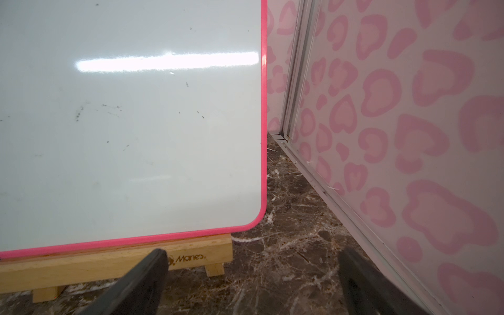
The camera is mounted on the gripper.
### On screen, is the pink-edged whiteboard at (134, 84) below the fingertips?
No.

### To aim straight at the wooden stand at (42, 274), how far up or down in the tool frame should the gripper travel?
Offset is 2.0 inches down.

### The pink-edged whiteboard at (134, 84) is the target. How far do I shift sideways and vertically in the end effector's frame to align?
Move 3.9 inches to the left and 2.9 inches up.

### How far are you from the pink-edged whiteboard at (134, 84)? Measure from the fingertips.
It measures 6.2 inches.

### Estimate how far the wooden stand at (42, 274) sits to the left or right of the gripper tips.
Just about 6.4 inches to the left.

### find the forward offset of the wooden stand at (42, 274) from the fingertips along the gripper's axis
0.8 inches along the approach axis.

